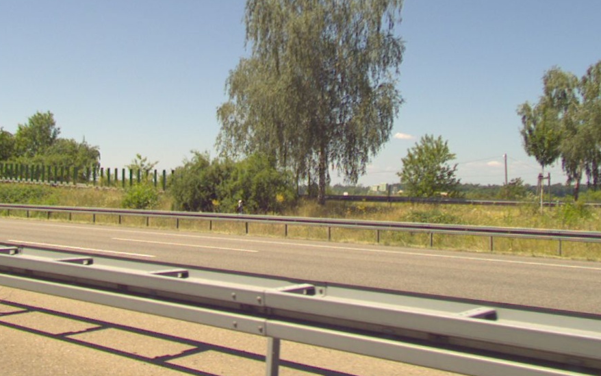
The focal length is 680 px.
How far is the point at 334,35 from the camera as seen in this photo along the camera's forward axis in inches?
1443

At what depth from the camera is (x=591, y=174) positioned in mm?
42579

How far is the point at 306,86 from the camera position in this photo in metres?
32.8

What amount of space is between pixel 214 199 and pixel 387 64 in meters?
11.0

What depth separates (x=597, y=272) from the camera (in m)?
16.4

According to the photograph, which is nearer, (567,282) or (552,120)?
(567,282)

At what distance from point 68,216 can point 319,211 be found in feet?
50.8

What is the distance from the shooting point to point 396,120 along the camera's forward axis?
36747 mm

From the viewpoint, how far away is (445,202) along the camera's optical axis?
36.1m

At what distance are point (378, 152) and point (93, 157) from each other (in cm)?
3353

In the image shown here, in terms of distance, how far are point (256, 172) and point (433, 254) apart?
14890mm

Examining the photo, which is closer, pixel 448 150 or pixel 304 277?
pixel 304 277

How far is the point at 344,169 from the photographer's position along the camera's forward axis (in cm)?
3713

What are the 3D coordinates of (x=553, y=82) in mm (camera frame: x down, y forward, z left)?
(-6183, 43153, -14985)

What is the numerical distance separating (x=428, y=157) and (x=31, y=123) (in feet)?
126

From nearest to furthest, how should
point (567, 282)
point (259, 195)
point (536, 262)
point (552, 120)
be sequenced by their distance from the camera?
point (567, 282)
point (536, 262)
point (259, 195)
point (552, 120)

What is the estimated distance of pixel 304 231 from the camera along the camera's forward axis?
30.1 metres

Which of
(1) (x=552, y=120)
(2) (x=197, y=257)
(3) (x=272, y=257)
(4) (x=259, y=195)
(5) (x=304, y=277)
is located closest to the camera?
(5) (x=304, y=277)

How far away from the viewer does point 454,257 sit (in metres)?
20.4

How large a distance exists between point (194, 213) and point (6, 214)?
46.6ft

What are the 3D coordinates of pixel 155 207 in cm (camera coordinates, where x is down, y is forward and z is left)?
(111, 3791, 823)

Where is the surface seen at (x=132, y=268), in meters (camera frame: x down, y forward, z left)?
(1.51, 12.81, 3.21)

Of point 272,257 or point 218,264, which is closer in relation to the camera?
point 218,264
